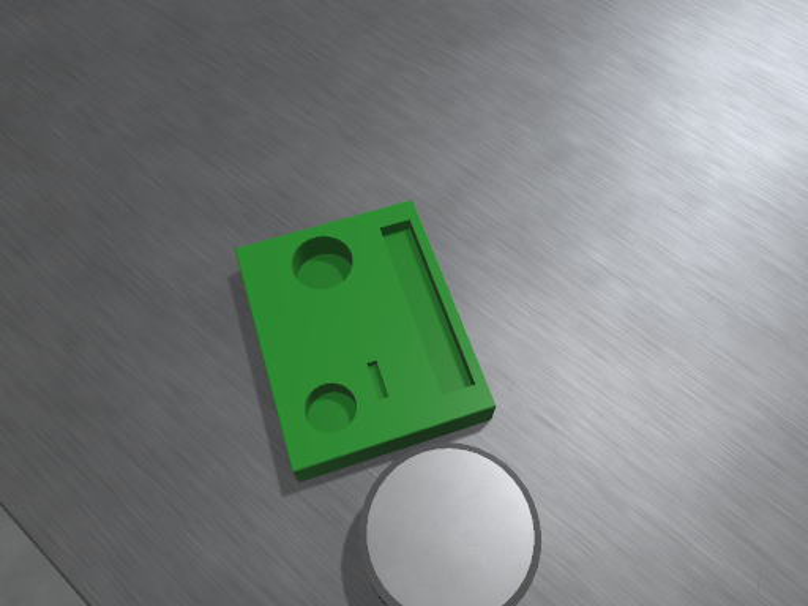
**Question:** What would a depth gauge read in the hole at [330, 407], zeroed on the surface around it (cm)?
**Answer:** 1.4

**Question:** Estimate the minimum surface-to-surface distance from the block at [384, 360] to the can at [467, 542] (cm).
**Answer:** 1.0

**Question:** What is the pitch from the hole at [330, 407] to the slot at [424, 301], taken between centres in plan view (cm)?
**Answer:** 7.8

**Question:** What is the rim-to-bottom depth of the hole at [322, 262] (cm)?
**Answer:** 2.0

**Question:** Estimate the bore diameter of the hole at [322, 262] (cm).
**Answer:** 3.5

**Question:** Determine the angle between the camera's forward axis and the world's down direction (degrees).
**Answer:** 27

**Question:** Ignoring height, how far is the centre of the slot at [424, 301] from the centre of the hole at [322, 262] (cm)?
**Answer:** 6.4

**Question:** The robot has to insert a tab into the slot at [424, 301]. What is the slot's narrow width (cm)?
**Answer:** 1.9

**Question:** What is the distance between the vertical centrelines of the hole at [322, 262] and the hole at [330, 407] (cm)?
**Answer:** 8.7

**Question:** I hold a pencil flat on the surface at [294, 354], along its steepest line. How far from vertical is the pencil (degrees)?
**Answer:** 90

